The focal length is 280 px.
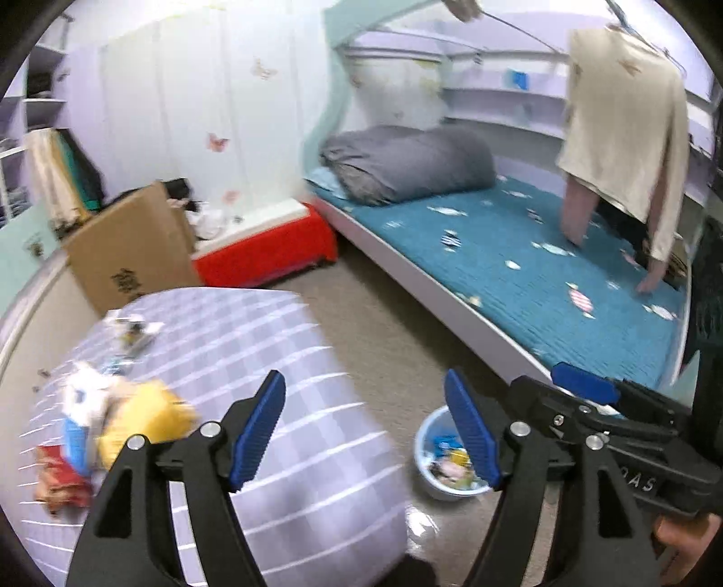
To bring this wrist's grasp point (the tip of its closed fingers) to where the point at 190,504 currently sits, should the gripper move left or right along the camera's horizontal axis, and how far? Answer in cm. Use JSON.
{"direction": "left", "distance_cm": 4.0}

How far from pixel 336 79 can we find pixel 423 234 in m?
1.216

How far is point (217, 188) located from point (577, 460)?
1768 mm

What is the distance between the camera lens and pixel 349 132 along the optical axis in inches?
57.57

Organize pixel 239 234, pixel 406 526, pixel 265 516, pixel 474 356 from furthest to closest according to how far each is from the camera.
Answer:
pixel 239 234 > pixel 474 356 > pixel 406 526 > pixel 265 516

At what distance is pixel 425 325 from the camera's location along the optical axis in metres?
1.220

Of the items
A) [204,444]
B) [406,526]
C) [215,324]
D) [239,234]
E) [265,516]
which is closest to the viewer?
[204,444]

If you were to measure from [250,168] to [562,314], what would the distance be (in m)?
1.671

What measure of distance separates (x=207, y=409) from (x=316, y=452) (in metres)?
0.112

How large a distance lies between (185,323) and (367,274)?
129.9 cm

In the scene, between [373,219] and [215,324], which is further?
[373,219]

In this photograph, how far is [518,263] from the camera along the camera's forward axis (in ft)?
2.605

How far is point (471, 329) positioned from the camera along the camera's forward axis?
0.730 meters

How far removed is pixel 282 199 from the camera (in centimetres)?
162.8

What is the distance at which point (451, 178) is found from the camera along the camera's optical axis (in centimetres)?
125.2

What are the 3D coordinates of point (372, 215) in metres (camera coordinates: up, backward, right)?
(0.372, -1.168, 0.035)

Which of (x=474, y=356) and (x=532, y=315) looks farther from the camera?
(x=474, y=356)

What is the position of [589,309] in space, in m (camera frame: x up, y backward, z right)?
(-0.022, -0.593, 0.633)

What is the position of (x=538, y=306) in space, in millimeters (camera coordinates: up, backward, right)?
(-13, -637, 464)

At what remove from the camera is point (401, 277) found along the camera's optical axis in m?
0.998

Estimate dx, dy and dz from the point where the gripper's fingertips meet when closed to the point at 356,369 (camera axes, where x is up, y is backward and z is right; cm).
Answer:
(-23.4, -95.2, -3.0)

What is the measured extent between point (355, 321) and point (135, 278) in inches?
39.05

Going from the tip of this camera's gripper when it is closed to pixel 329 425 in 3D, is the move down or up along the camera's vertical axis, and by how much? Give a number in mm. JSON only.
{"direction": "down", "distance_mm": 59}

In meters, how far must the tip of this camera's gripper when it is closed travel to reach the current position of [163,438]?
0.172

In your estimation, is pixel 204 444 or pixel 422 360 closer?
pixel 204 444

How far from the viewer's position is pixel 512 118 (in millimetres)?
1269

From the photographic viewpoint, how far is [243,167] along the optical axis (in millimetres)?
1395
